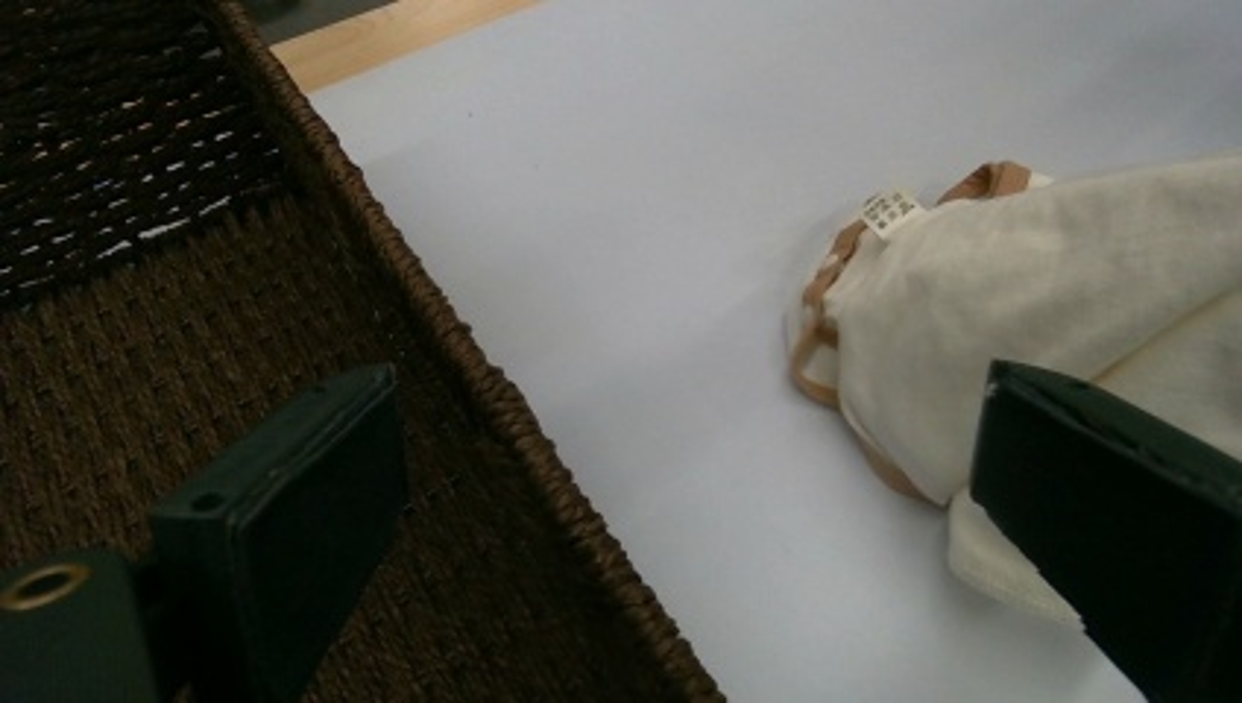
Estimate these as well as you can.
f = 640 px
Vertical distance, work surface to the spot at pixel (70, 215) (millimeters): 37
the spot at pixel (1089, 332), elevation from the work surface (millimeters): 97
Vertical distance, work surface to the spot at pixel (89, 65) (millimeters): 87
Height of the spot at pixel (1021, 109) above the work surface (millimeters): 0
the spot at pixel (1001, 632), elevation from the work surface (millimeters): 0
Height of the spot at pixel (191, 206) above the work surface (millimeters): 21
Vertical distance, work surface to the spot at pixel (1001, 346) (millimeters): 77
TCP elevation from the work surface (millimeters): 129
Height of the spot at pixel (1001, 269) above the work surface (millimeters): 87
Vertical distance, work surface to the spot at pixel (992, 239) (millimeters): 86
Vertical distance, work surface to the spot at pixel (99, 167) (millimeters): 51
